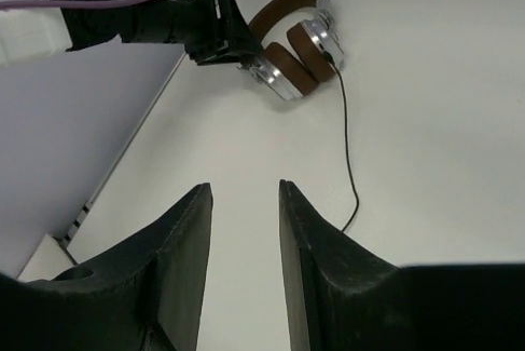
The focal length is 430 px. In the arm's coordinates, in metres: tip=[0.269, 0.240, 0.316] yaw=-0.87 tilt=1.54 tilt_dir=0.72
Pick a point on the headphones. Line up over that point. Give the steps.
Headphones: at (294, 78)
Where the gripper would land: (456, 342)
Error right in the image ≈ -0.093 m
Error up in the image ≈ 0.297 m
Image right, in the arm's axes = (cos(yaw), sin(yaw)) = (cos(-0.87), sin(-0.87)) = (0.645, -0.764)
Image up, in the arm's axes = (-sin(yaw), cos(yaw)) = (0.764, 0.645)
Move = error right × image right + error up × image up = -0.093 × (0.645, -0.764) + 0.297 × (0.764, 0.645) = (0.167, 0.263) m
New position = tip + move = (0.269, 0.240) + (0.167, 0.263) = (0.436, 0.503) m
Distance to move = √(0.167² + 0.263²) = 0.312 m
Lined up before moving (within 0.02 m)? 0.312 ≥ 0.02, so no
